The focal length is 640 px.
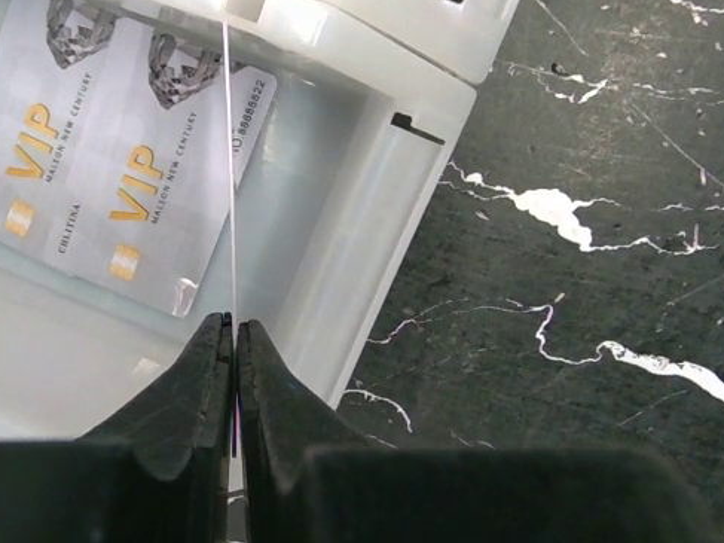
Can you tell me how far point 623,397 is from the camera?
23.0 cm

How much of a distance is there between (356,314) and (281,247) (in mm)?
45

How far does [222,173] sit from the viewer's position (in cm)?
20.0

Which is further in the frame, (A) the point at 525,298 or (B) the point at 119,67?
(A) the point at 525,298

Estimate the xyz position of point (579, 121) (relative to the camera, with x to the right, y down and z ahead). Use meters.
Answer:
(0.064, -0.045, 0.206)

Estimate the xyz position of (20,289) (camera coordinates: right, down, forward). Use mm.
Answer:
(-111, 6, 194)

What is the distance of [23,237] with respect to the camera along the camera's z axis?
200mm

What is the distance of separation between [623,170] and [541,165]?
24 millimetres

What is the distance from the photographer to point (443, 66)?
156mm

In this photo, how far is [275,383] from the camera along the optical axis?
9.9 cm

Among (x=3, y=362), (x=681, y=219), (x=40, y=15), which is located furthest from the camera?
(x=681, y=219)

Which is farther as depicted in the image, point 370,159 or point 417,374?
point 417,374

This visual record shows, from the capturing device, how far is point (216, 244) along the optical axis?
0.207m

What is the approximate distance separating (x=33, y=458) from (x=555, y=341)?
0.209 m

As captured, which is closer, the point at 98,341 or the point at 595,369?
the point at 98,341

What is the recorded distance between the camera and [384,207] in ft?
0.551

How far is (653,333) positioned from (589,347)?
0.020 metres

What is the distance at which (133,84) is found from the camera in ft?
0.626

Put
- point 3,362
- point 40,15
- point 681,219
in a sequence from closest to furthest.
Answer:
point 3,362 → point 40,15 → point 681,219

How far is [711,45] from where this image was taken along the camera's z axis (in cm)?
20.3

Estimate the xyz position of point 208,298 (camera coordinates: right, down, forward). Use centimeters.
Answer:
(-5.2, 0.9, 21.1)

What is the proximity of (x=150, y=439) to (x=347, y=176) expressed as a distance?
0.109 m

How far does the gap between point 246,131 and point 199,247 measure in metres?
0.041
